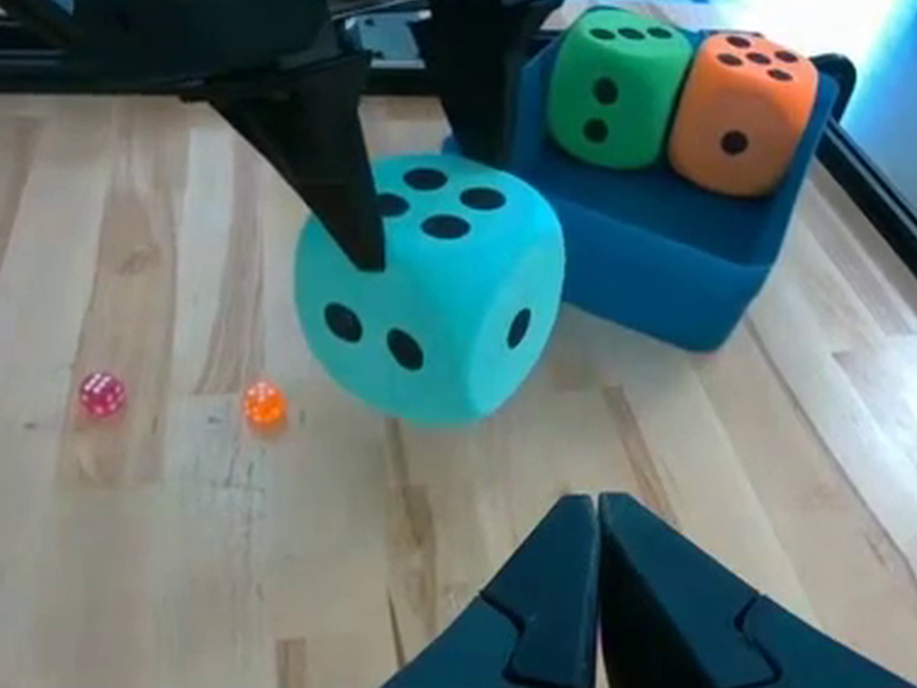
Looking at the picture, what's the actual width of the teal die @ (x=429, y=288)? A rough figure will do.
10 cm.
